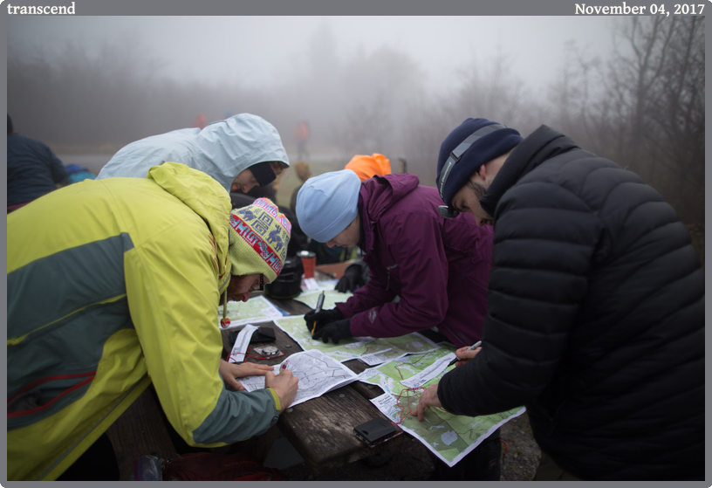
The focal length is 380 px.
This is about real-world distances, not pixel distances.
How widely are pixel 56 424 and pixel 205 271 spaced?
52cm

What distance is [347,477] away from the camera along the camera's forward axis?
2.20 meters

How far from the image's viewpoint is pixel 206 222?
112 centimetres

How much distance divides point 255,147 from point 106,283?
1516 millimetres

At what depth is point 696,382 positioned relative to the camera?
0.82 meters

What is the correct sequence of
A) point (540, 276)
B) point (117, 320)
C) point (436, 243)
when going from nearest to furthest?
1. point (540, 276)
2. point (117, 320)
3. point (436, 243)

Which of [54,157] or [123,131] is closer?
[54,157]

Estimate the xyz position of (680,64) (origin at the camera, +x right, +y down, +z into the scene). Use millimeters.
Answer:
(4192, -2324, 4887)

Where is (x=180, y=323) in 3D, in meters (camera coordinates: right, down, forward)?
(-0.44, 0.20, 0.94)

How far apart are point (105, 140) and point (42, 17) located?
55.2 inches

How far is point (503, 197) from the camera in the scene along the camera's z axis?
2.99ft

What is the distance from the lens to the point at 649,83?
201 inches

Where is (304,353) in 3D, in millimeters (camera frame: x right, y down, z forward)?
(-230, 484, 1676)

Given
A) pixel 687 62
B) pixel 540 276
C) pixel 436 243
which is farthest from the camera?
pixel 687 62

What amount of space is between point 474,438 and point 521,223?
0.76 m

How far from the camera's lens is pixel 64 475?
3.74 feet

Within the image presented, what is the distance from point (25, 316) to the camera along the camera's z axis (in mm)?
885

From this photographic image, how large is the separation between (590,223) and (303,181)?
4.59 m

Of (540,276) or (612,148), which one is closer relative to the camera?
(540,276)

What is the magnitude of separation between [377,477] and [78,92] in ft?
18.0

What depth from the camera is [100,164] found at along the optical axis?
5.00 meters

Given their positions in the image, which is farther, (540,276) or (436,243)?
(436,243)

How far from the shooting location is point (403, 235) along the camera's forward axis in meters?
1.66
